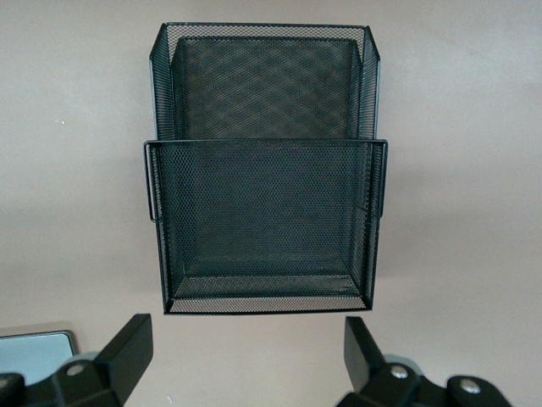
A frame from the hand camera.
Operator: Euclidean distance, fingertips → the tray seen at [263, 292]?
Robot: 25.0 cm.
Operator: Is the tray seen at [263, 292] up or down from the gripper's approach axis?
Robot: Down.
